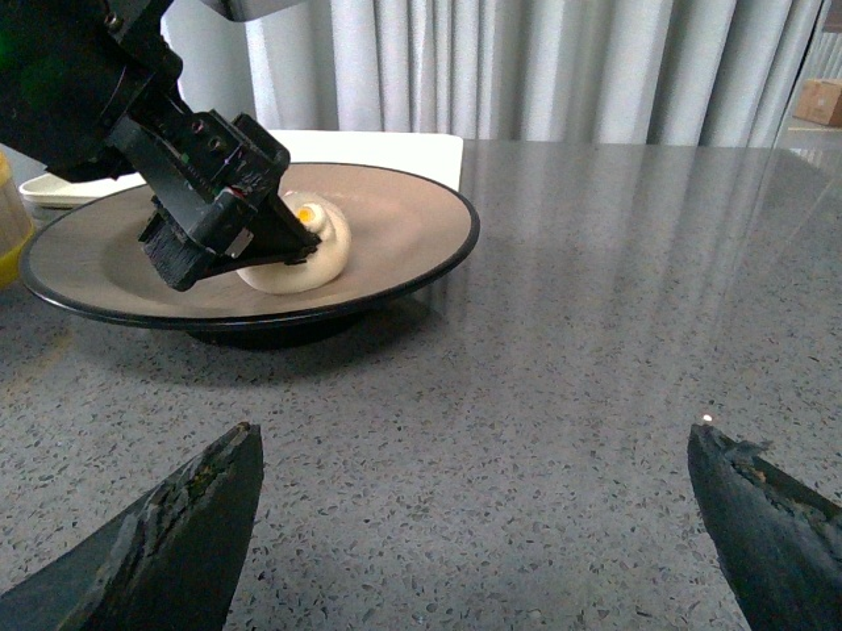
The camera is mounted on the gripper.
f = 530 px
the plate at (86, 263) side relative to gripper (left/right): left
TCP to the plate at (86, 263) along tool axis (centimetres): 16
